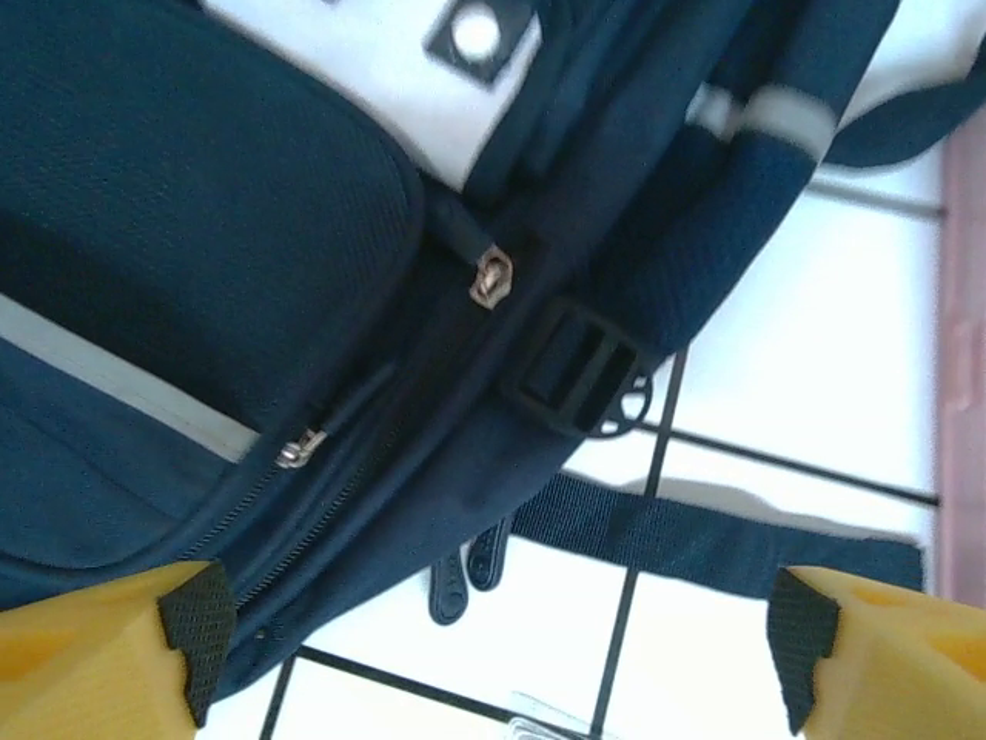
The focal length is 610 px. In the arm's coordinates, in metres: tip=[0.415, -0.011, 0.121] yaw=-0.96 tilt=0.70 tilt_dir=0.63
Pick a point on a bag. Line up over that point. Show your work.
Bag: pixel (296, 363)
Going straight down, the gripper lands at: (501, 557)
Error right in the picture ~ -0.053 m
Error up in the picture ~ 0.052 m
Picture right, in the arm's axes = (cos(yaw), sin(yaw)) = (cos(-0.96), sin(-0.96)) = (0.574, -0.819)
Picture up, in the arm's axes = (-sin(yaw), cos(yaw)) = (0.819, 0.574)
Move = error right * picture right + error up * picture up = -0.053 * (0.574, -0.819) + 0.052 * (0.819, 0.574) = (0.012, 0.073) m
Target = tip + move = (0.415, -0.011) + (0.012, 0.073) = (0.427, 0.062) m
Distance to move = sqrt(0.012**2 + 0.073**2) = 0.074 m
Already lined up (within 0.02 m)? 0.074 >= 0.02, so no
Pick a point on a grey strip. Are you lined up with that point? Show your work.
Grey strip: pixel (39, 338)
Going straight down, the gripper lands at: (501, 557)
Error right in the picture ~ -0.112 m
Error up in the picture ~ 0.054 m
Picture right, in the arm's axes = (cos(yaw), sin(yaw)) = (cos(-0.96), sin(-0.96)) = (0.574, -0.819)
Picture up, in the arm's axes = (-sin(yaw), cos(yaw)) = (0.819, 0.574)
Move = error right * picture right + error up * picture up = -0.112 * (0.574, -0.819) + 0.054 * (0.819, 0.574) = (-0.020, 0.123) m
Target = tip + move = (0.415, -0.011) + (-0.020, 0.123) = (0.395, 0.112) m
Distance to move = sqrt((-0.020)**2 + 0.123**2) = 0.125 m
Lined up (within 0.02 m)? 0.125 >= 0.02, so no
